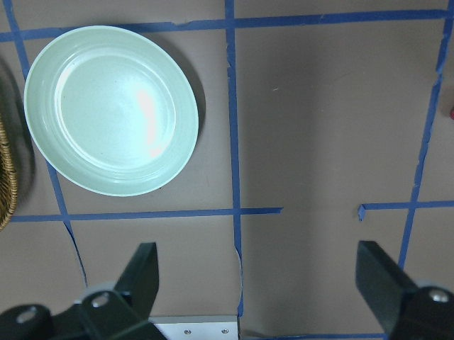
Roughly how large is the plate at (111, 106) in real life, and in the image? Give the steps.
Physical size ≈ 19.6 cm
Edges: (46, 46), (175, 175)
Size in the image = √((175 − 46)² + (175 − 46)²) = 182 px
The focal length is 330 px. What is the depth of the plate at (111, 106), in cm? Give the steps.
Depth = focal length × physical size ÷ size in the image = 330 × 19.6 ÷ 182 = 35.5 cm
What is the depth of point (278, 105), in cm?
39.4
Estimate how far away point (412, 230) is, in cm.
46.3
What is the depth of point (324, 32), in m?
0.36
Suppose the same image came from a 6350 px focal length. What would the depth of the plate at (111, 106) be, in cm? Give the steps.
Depth = focal length × physical size ÷ size in the image = 6350 × 19.6 ÷ 182 = 683.8 cm
